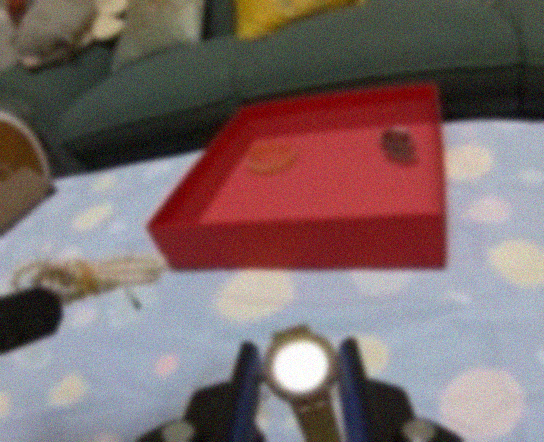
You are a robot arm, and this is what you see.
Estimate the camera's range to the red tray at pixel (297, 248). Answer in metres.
0.307

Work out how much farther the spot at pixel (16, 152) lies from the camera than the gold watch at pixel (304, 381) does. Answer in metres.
1.097

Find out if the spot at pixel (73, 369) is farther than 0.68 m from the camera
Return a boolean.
False

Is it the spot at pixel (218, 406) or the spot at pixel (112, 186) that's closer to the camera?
spot at pixel (218, 406)

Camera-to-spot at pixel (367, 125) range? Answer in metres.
0.477

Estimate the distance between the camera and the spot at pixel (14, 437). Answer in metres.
0.258

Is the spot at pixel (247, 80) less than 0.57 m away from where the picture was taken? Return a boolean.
False

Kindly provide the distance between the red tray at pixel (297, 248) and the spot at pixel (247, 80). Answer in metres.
0.814

